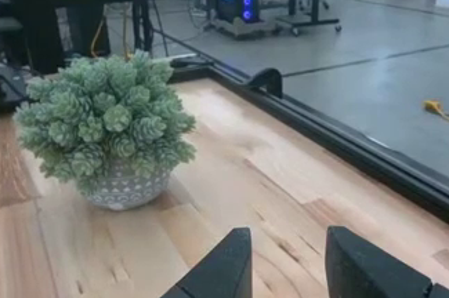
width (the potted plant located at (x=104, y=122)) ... 13 centimeters.
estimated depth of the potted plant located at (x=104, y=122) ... 35 centimeters.
